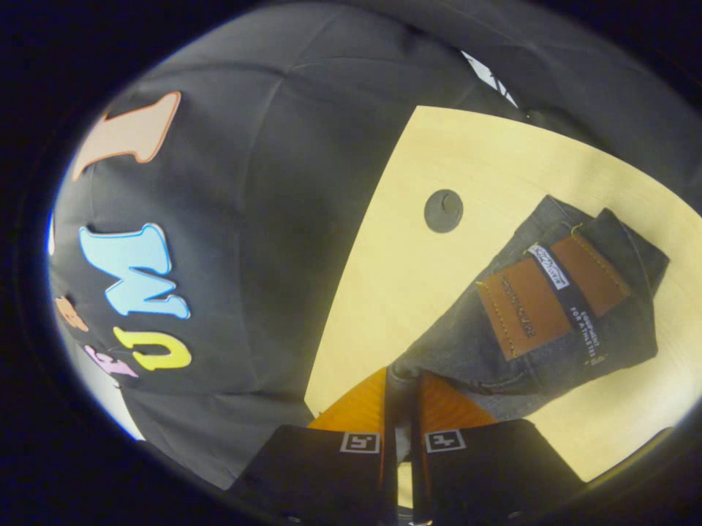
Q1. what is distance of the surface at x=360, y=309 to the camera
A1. 16.9 inches.

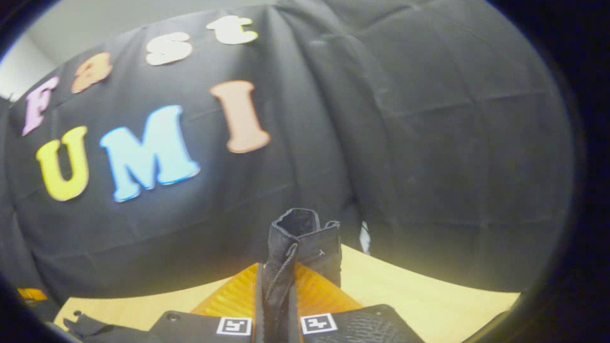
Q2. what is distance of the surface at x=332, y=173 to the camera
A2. 32.5 inches.

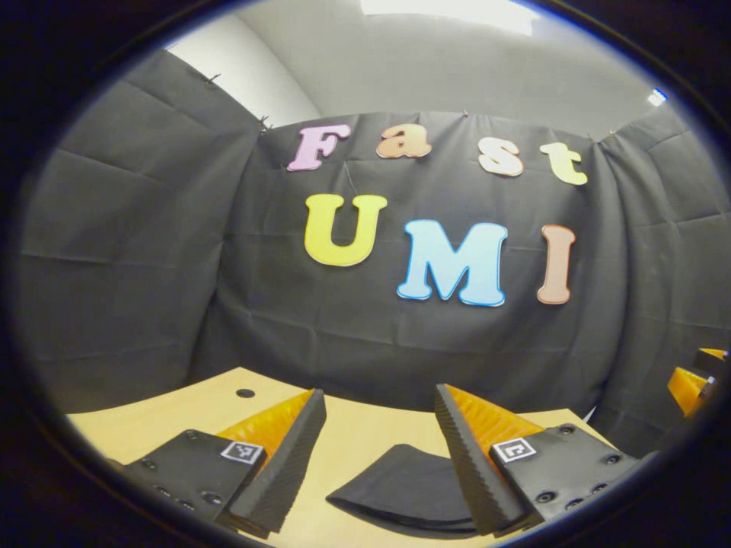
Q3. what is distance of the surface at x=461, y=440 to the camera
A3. 3.0 inches.

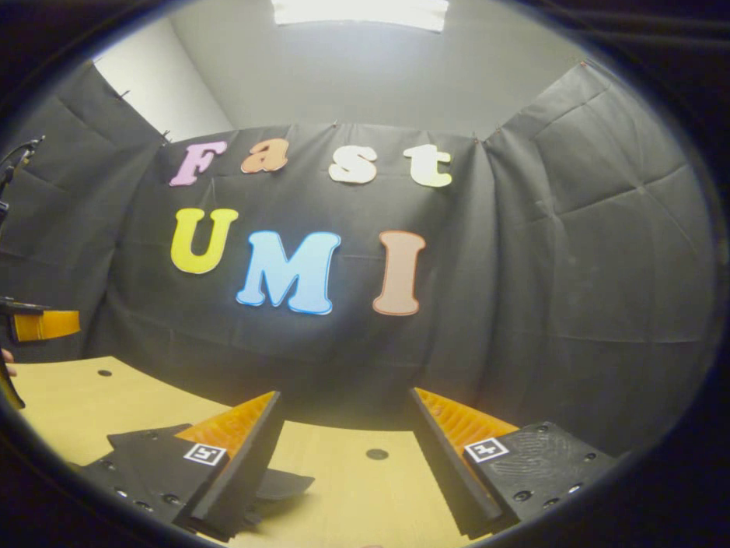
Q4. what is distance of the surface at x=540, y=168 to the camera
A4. 26.9 inches.

